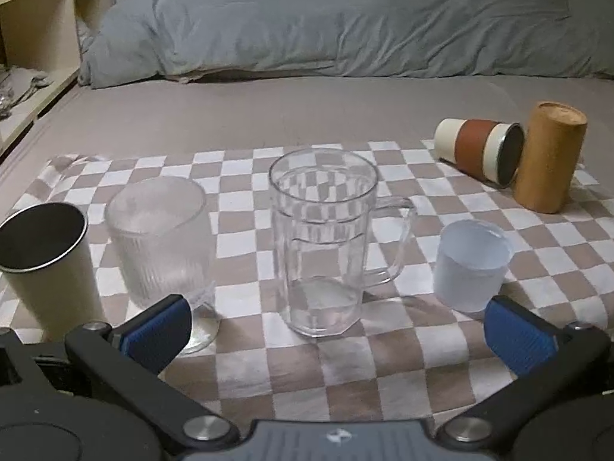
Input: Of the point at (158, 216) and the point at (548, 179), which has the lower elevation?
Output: The point at (548, 179)
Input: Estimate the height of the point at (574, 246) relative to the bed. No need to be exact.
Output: 0 cm
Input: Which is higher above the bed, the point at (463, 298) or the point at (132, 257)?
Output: The point at (132, 257)
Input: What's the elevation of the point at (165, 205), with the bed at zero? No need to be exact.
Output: 11 cm
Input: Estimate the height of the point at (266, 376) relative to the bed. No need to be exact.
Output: 0 cm
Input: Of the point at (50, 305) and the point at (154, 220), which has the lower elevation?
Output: The point at (50, 305)
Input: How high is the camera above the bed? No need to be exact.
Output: 28 cm
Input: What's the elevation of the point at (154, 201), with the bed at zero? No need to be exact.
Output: 11 cm
